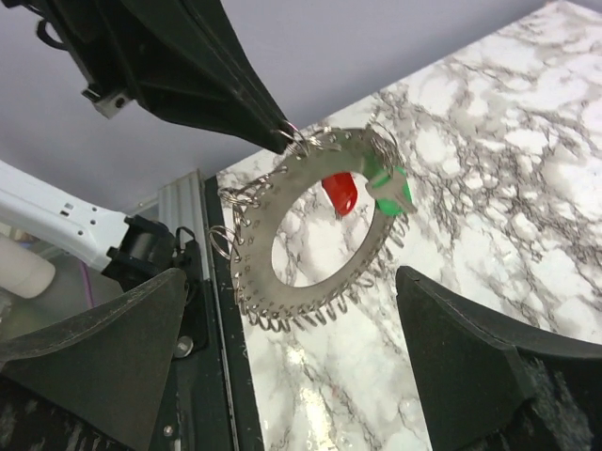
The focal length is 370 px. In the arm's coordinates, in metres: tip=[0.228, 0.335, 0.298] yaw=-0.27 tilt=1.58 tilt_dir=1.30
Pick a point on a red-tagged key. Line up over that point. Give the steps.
Red-tagged key: pixel (340, 185)
Going straight down, the gripper lands at: (397, 427)
Error right in the picture: about 0.017 m, ignoring height (the point only appears left of the landing spot because of the viewpoint)
Error up in the picture: about 0.084 m
Picture right, in the arm's axes = (cos(yaw), sin(yaw)) = (cos(-0.27), sin(-0.27)) = (0.964, -0.267)
Picture up, in the arm's axes = (-sin(yaw), cos(yaw)) = (0.267, 0.964)
Move = error right * picture right + error up * picture up = 0.017 * (0.964, -0.267) + 0.084 * (0.267, 0.964) = (0.039, 0.076) m
Target = tip + move = (0.228, 0.335) + (0.039, 0.076) = (0.267, 0.411) m
Distance to move = sqrt(0.039^2 + 0.076^2) = 0.085 m
Lined up to begin with (within 0.02 m)? 0.085 >= 0.02, so no
